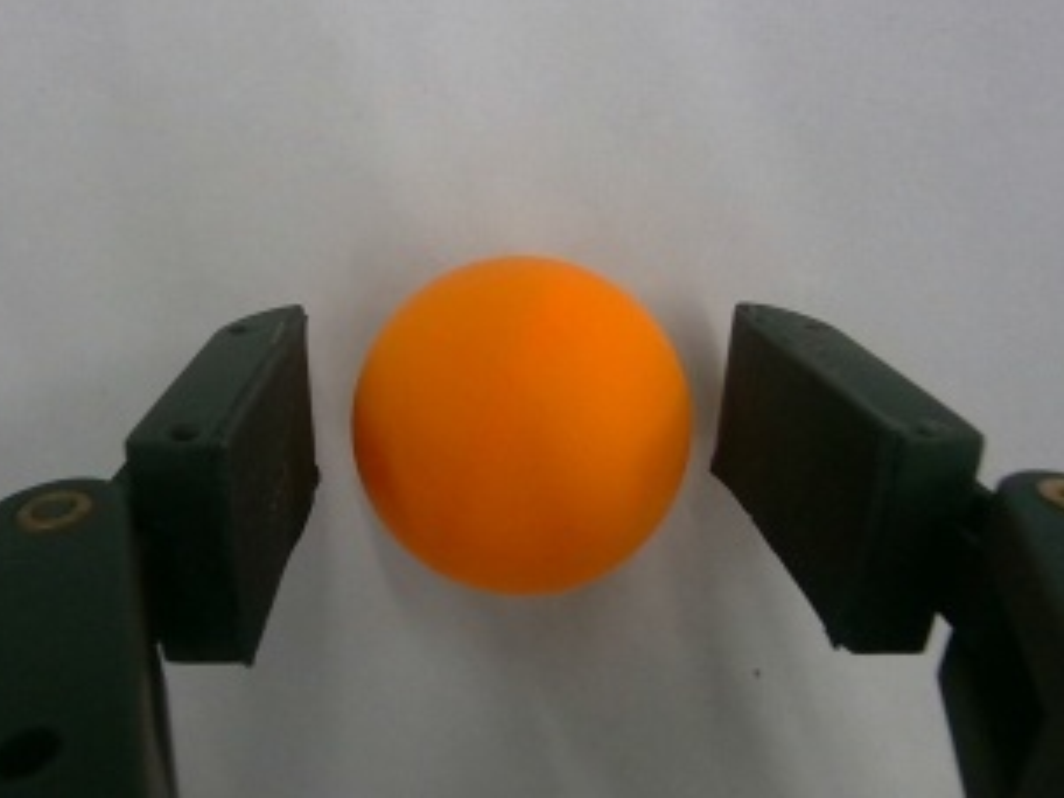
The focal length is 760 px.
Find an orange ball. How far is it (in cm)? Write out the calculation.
Pixel: (523, 400)
Edge pixels: (403, 307), (638, 542)
Size in pixels = √((638 - 403)² + (542 - 307)²) = 332 px
True size ≈ 3.5 cm
Depth = focal length · true size / size in pixels = 760 · 3.5 / 332 = 8.0 cm
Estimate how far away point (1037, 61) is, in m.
0.110
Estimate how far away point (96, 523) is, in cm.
6.5
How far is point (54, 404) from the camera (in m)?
0.114
